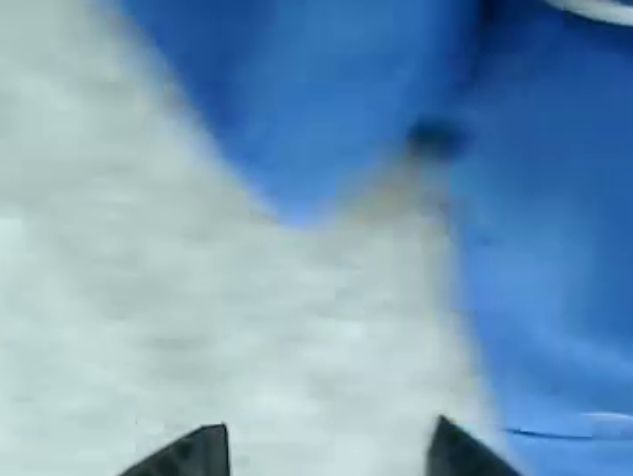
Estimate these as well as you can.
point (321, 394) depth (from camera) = 20.2cm
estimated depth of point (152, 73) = 18.8cm
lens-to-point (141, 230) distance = 19.6cm
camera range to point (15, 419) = 20.8cm
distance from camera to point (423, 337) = 19.7cm
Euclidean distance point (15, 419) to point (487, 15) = 15.4cm
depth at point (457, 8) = 17.4cm
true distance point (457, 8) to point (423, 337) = 7.6cm
